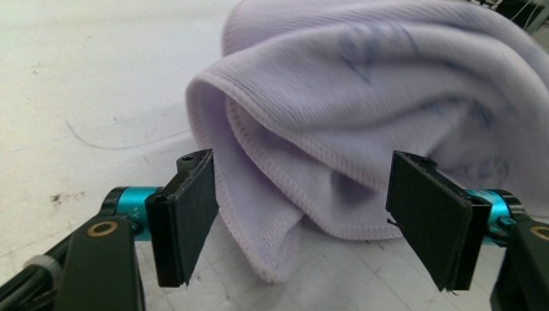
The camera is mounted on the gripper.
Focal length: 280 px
how far away is the spot at 52,104 from the camera in this shot
(A) 9 centimeters
(B) 17 centimeters
B
What distance separates the towel at 337,122 from the camera?
(A) 11 centimeters
(B) 2 centimeters
(C) 23 centimeters
(D) 5 centimeters
A
Give an estimate of the distance between the towel at 337,122 and the spot at 64,250.
(A) 3 centimeters
(B) 5 centimeters
(C) 9 centimeters
(D) 16 centimeters
C
Please determine how far apart the spot at 416,148 and the spot at 91,22 are.
(A) 16 centimeters
(B) 28 centimeters
B
As seen in the photo, which lies farther from the camera: the spot at 64,250 or the spot at 416,148?
(A) the spot at 64,250
(B) the spot at 416,148
B
I'd like the distance from the camera to the spot at 479,209.
(A) 7 centimeters
(B) 13 centimeters
A
Distance of the spot at 377,233 from the lens?
(A) 23 centimeters
(B) 13 centimeters
(C) 41 centimeters
(D) 71 centimeters
B
